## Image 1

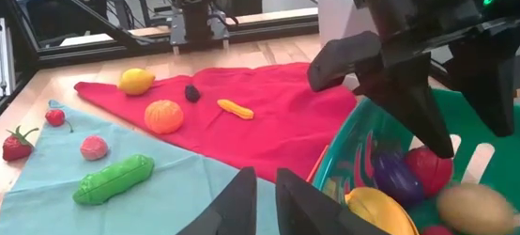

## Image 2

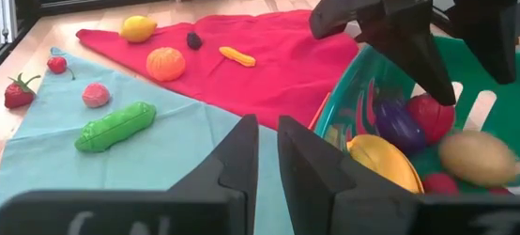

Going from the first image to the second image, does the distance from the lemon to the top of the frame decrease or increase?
decrease
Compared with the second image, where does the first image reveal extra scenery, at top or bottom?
top
